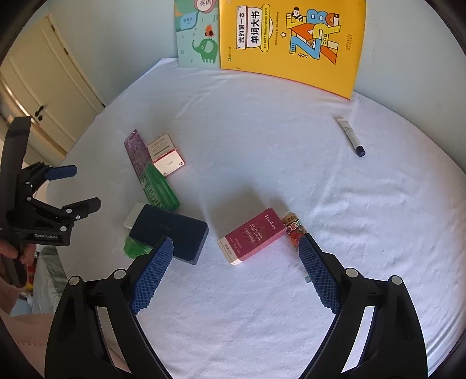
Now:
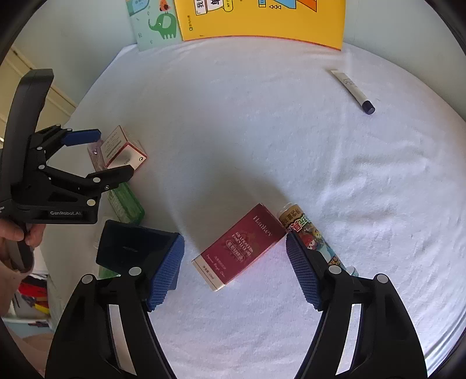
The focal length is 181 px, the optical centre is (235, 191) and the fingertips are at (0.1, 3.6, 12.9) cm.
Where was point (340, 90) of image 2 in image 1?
[341, 135]
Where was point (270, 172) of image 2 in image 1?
[279, 190]
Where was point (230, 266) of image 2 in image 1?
[245, 246]
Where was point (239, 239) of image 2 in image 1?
[254, 229]
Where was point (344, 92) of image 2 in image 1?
[344, 137]
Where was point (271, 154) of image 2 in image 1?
[281, 178]
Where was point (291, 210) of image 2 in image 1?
[290, 215]
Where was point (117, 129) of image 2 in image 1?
[165, 135]
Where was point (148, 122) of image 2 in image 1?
[187, 136]
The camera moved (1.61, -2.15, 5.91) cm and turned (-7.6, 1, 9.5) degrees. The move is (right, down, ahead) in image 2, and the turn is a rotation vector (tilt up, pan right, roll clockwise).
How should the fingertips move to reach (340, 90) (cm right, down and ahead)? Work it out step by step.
Match in image 1: (341, 135)
Lens distortion: too large to triangulate
Depth by eye ≈ 16.6 cm
Right of the camera ≈ 12.6 cm
Down from the camera ≈ -12.1 cm
From the fingertips = (right, down, depth) − fingertips = (12.6, -12.1, 16.6) − (0.1, 3.6, 12.9) = (12.5, -15.7, 3.7) cm
If I closed now, would that point be between the fingertips? no
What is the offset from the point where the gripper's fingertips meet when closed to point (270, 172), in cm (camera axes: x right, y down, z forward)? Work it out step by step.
Match in image 1: (279, 190)
Lens distortion: small
Without the rotation = (279, 190) rotated by (7.6, -1, -9.5) degrees = (273, 159)
Disparity in y = 159 − 172 = -13 px
Pixels from centre = 159 − 191 = -32 px
Depth = (focal length × move down − pixels from centre × move ahead) ÷ disparity = (181 × (-2.15) − (-32) × 5.91) ÷ (-13) = (-389.15 − (-189.12)) ÷ (-13) = -200.03 ÷ (-13) = 15.4 cm
Right of the camera = (x − centre x) × depth ÷ focal length = (270 − 235) × 15.4 ÷ 181 = 3.0 cm
Down from the camera = (y − centre y) × depth ÷ focal length = (172 − 191) × 15.4 ÷ 181 = -1.6 cm
From the fingertips = (right, down, depth) − fingertips = (3.0, -1.6, 15.4) − (0.1, 3.6, 12.9) = (2.9, -5.2, 2.5) cm
If I closed now, would that point be between the fingertips? no
